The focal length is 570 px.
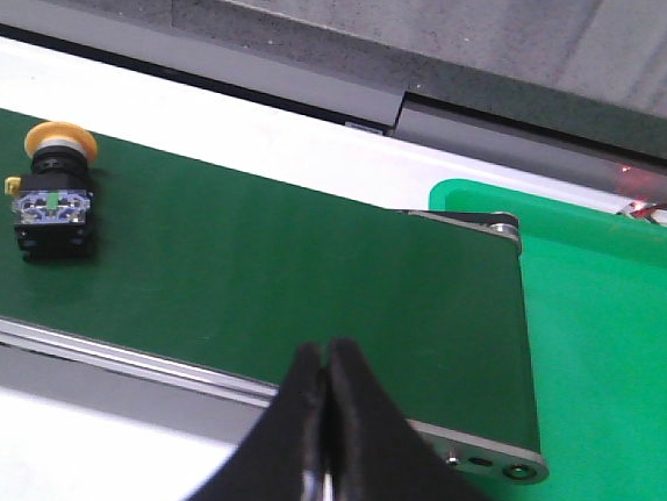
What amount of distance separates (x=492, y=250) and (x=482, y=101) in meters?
0.19

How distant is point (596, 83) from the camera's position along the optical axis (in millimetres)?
511

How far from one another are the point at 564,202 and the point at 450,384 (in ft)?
0.83

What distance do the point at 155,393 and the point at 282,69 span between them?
1.054 ft

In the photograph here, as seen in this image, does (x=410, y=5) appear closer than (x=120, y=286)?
No

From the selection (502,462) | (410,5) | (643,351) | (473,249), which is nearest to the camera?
(502,462)

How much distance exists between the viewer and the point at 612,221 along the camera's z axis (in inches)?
18.93

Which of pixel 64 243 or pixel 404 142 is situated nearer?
pixel 64 243

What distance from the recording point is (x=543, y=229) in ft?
1.59

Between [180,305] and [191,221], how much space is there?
0.201 feet

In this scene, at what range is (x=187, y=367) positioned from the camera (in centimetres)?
27.6

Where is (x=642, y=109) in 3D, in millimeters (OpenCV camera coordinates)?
(263, -120, 494)

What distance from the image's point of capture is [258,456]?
0.243 ft

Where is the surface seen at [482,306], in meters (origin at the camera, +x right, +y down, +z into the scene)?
(0.087, 0.032, 0.339)

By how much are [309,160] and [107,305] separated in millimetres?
258

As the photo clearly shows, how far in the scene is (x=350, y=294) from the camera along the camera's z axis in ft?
1.07

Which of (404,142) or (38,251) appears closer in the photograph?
(38,251)

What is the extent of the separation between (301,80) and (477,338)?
12.45 inches

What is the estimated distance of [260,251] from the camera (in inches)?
13.12

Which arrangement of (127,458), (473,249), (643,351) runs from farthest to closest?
(643,351) → (473,249) → (127,458)

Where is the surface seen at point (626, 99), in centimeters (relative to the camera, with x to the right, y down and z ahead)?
(25.5, -13.1, 50.2)

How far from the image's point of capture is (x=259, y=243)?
0.34 metres

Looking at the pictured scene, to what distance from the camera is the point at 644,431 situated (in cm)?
38.1
